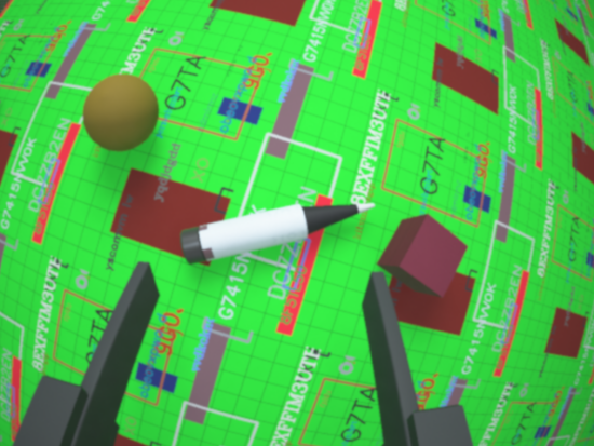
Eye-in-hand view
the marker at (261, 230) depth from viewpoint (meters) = 0.144
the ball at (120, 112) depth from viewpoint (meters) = 0.121
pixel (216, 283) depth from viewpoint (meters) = 0.155
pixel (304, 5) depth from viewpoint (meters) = 0.177
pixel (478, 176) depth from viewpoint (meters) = 0.182
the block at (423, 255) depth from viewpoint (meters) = 0.141
